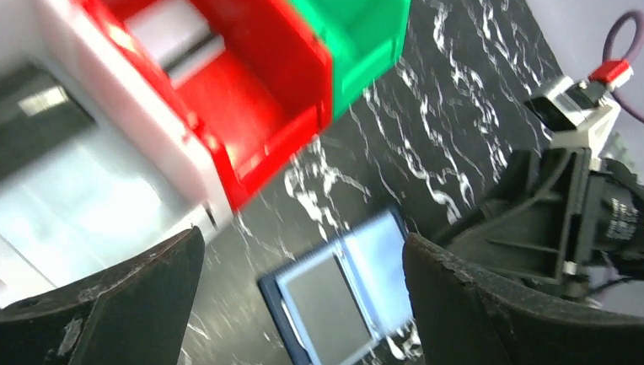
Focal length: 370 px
The estimated depth of the spot at pixel (434,295) from the camera is 4 inches.
In this image, the depth of the spot at pixel (392,27) is roughly 14 inches.
Of the pair the spot at pixel (325,242) and the spot at pixel (438,57), the one farther out is the spot at pixel (438,57).
